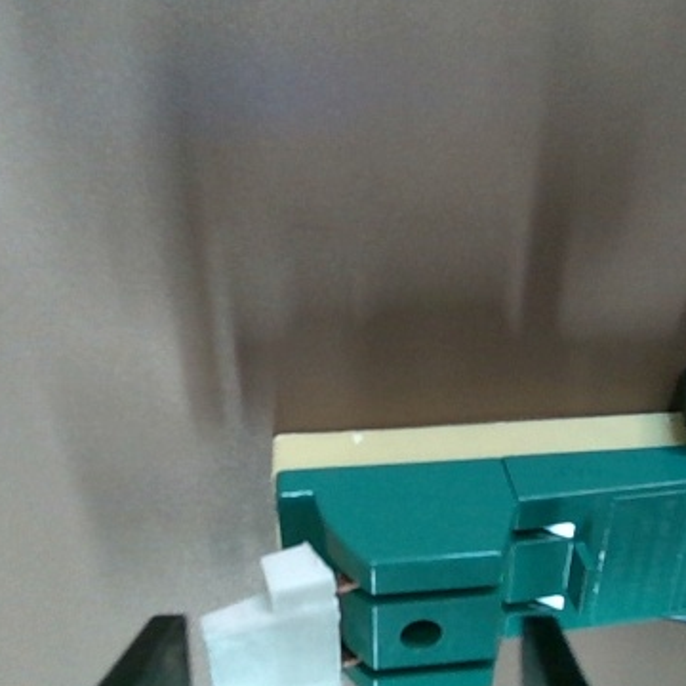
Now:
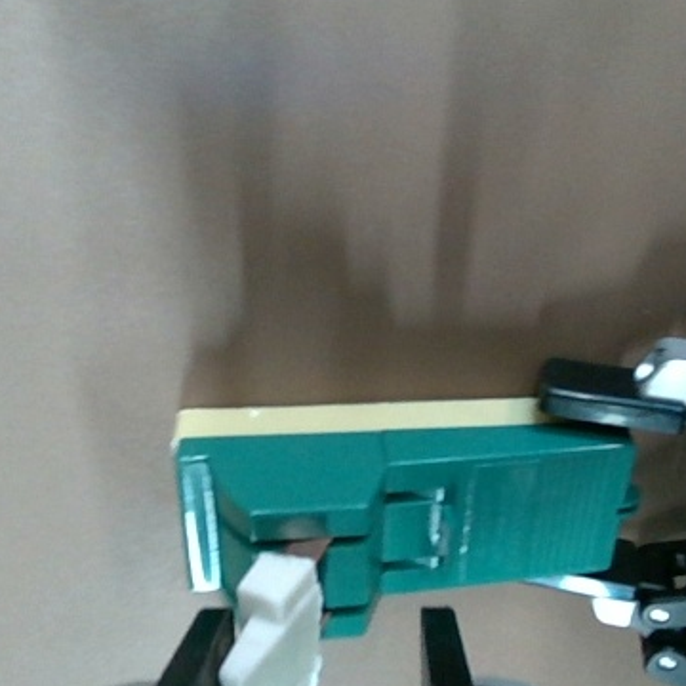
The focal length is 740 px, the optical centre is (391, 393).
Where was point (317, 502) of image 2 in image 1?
[440, 547]
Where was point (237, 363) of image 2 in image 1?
[335, 382]
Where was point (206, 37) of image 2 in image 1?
[304, 8]
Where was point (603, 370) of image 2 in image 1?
out of view
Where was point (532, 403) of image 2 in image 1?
[671, 418]
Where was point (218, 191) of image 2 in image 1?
[316, 189]
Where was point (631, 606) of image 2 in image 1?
out of view
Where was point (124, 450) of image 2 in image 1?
[211, 481]
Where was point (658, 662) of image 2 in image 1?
out of view
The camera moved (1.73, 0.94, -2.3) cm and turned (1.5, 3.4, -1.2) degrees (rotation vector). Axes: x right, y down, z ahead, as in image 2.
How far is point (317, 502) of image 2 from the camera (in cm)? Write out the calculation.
Same point in image 1: (440, 547)
Lens distortion: small
Without the rotation = (440, 547) rotated by (-1.5, -3.4, 1.2) degrees = (393, 568)
Disparity in x = 393 - 317 = 76 px
Pixels from centre = 393 - 391 = 2 px
Depth = (focal length × move right - pixels from centre × move ahead) / disparity = (740 × 1.73 - 2 × (-2.3)) / 76 = (1280.2 - (-4.6)) / 76 = 1284.8 / 76 = 16.9 cm
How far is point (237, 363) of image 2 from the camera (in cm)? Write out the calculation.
Same point in image 1: (335, 382)
Lens distortion: small
Without the rotation = (335, 382) rotated by (-1.5, -3.4, 1.2) degrees = (291, 400)
Disparity in x = 291 - 237 = 54 px
Pixels from centre = 291 - 391 = -100 px
Depth = (focal length × move right - pixels from centre × move ahead) / disparity = (740 × 1.73 - (-100) × (-2.3)) / 54 = (1280.2 - 230) / 54 = 1050.2 / 54 = 19.4 cm
